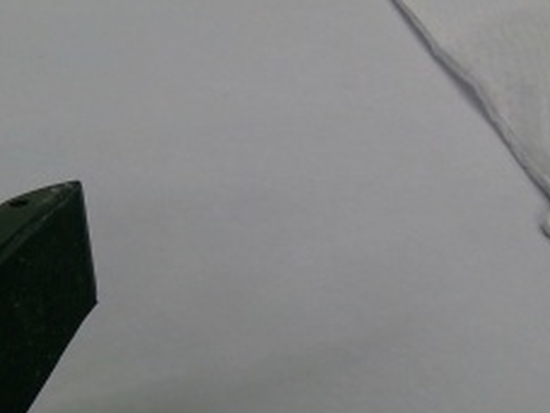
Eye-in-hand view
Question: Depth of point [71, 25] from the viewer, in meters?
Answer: around 0.227 m

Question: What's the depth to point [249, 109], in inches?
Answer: around 8.4 in

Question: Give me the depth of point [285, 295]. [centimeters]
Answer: around 16.0 cm

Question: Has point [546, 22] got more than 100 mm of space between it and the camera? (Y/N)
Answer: Y

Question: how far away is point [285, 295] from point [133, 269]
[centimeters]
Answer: around 4.6 cm

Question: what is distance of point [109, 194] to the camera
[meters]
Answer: around 0.173 m

